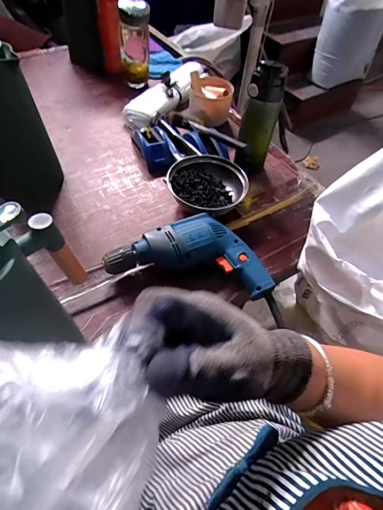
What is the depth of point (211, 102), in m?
0.794
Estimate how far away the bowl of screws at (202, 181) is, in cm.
66.3
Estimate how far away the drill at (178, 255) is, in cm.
56.4
